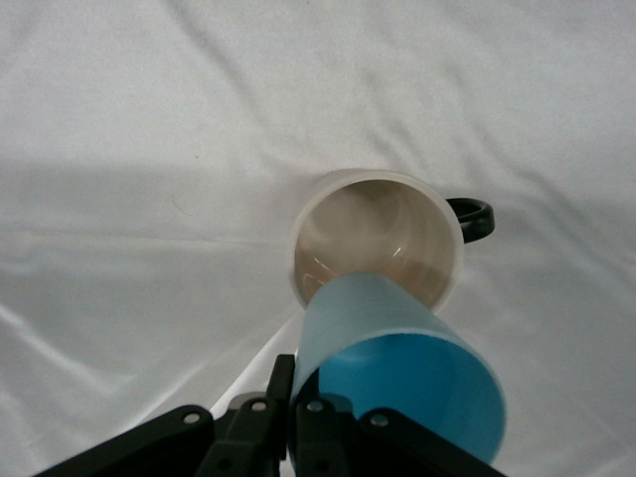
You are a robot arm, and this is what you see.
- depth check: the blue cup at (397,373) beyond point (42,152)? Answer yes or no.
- No.
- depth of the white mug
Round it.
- 28 centimeters.
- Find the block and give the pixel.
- I don't see any block in this image.
